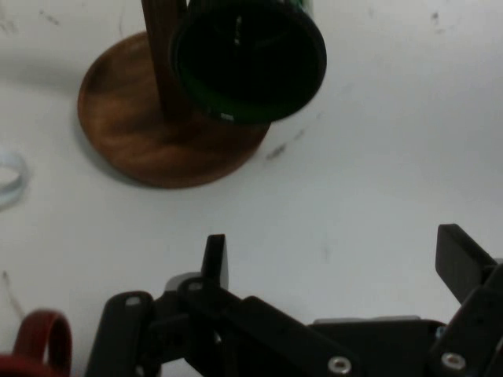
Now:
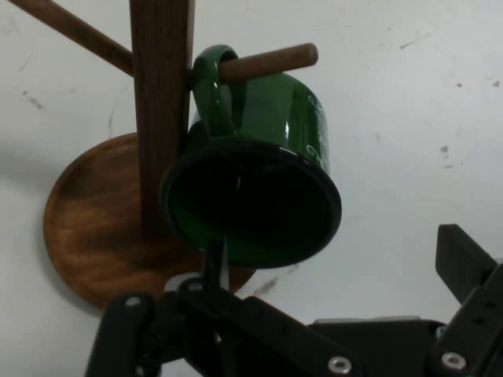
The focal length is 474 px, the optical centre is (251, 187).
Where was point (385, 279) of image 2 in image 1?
[383, 135]
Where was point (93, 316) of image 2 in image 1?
[130, 185]
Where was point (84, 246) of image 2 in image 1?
[116, 130]
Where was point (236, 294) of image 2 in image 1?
[251, 159]
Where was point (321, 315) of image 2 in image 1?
[327, 169]
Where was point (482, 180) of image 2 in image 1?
[473, 42]
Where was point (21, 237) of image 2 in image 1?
[61, 130]
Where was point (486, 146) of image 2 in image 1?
[476, 11]
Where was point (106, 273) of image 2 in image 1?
[138, 150]
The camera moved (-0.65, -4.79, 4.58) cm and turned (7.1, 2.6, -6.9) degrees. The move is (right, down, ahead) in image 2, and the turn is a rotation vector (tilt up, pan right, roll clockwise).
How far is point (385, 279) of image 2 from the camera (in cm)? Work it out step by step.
Same point in image 1: (383, 135)
Lens distortion: small
With the camera's turn undone = (383, 135) rotated by (-7.1, -2.6, 6.9) degrees = (361, 209)
Parallax in y = 209 - 279 = -70 px
Pixels from centre = 209 - 187 = 22 px
Depth = (focal length · move down - pixels from centre · move ahead) / parallax = (474 · (-4.79) - 22 · 4.58) / (-70) = (-2270.46 - 100.76) / (-70) = -2371.22 / (-70) = 33.9 cm
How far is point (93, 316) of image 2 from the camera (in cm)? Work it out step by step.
Same point in image 1: (130, 185)
Lens distortion: small
With the camera's turn undone = (130, 185) rotated by (-7.1, -2.6, 6.9) degrees = (104, 228)
Parallax in y = 228 - 316 = -88 px
Pixels from centre = 228 - 187 = 41 px
Depth = (focal length · move down - pixels from centre · move ahead) / parallax = (474 · (-4.79) - 41 · 4.58) / (-88) = (-2270.46 - 187.78) / (-88) = -2458.24 / (-88) = 27.9 cm
